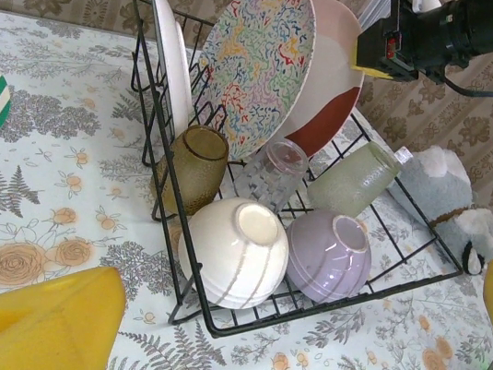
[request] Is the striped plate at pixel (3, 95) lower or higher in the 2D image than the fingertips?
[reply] higher
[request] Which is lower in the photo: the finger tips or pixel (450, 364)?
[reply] pixel (450, 364)
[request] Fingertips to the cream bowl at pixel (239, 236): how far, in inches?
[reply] 9.6 inches
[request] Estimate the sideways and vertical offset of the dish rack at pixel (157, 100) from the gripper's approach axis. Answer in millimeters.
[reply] 139 millimeters to the left; 39 millimeters down
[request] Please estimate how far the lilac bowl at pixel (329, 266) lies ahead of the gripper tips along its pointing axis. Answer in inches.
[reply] 8.7 inches
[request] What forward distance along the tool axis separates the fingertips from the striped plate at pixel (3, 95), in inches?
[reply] 11.9 inches
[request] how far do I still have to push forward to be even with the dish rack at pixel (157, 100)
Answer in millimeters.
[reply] 271 millimeters
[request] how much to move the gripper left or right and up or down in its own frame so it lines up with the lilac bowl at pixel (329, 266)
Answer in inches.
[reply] 1.4 inches to the right; 8.2 inches down
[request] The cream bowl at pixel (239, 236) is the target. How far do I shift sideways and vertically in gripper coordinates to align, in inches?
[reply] 2.1 inches to the left; 5.6 inches down
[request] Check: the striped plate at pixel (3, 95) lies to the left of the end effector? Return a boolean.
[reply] true
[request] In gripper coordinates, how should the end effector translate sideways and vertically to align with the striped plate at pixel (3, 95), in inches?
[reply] 12.5 inches to the left; 1.7 inches down
